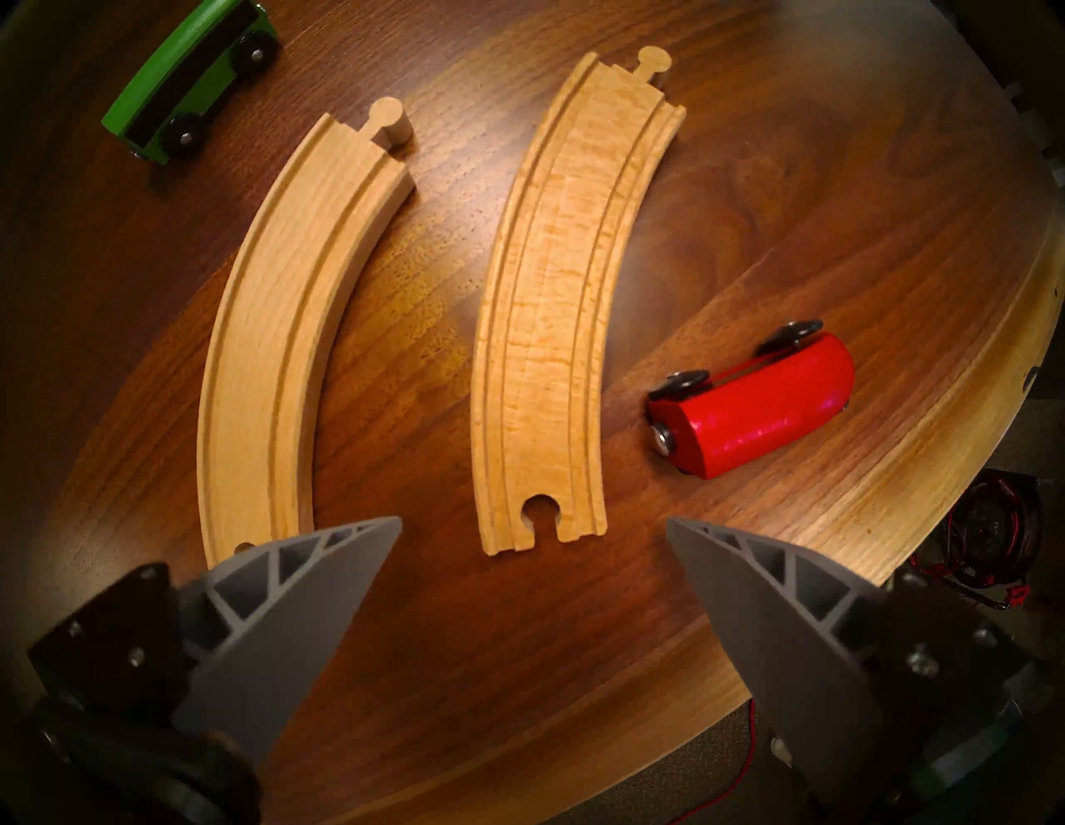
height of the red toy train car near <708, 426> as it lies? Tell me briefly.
It stands 3.9 cm high.
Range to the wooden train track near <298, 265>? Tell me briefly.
Maybe 12.1 cm.
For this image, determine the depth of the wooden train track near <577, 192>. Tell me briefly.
The depth is 12.0 cm.
